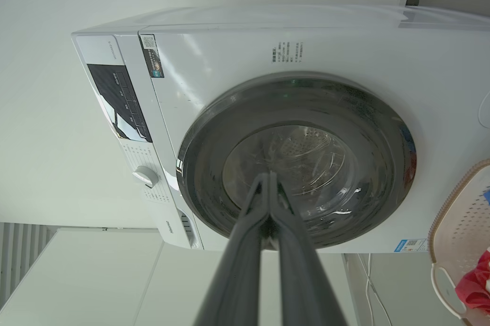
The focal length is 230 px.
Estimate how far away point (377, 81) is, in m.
0.383
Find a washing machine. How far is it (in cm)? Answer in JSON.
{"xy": [357, 98], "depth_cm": 35.8}
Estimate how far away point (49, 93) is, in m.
1.018
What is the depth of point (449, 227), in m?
0.516
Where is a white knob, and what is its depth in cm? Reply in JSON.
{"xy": [143, 173], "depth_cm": 52.3}
